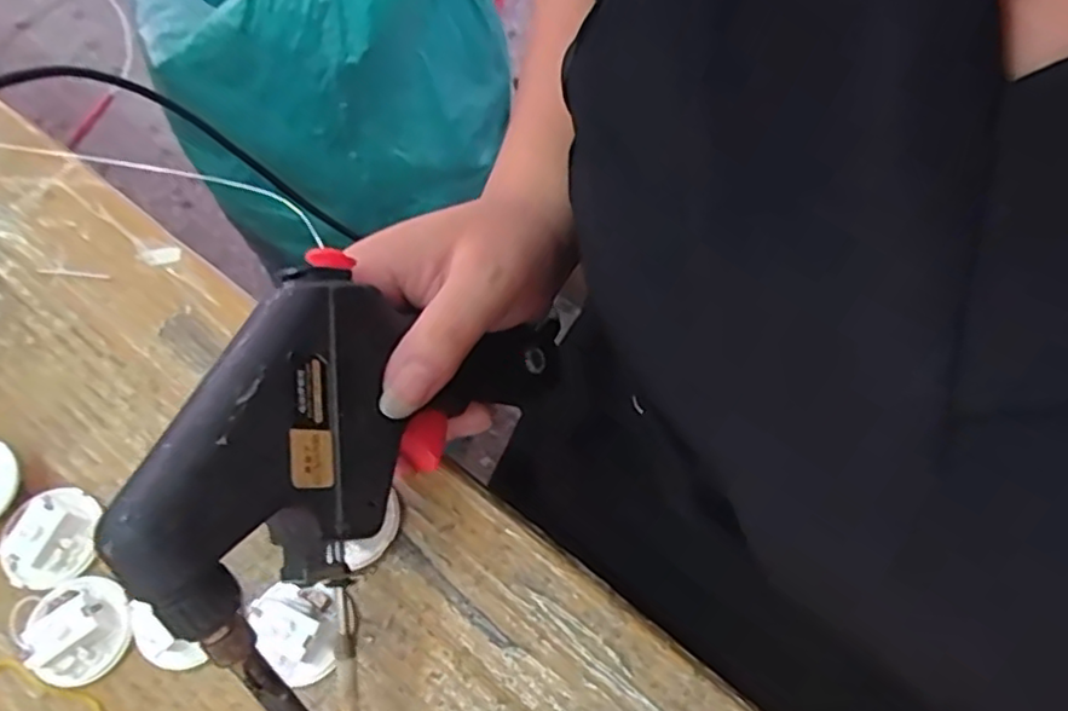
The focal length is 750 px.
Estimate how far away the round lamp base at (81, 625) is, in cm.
27.5
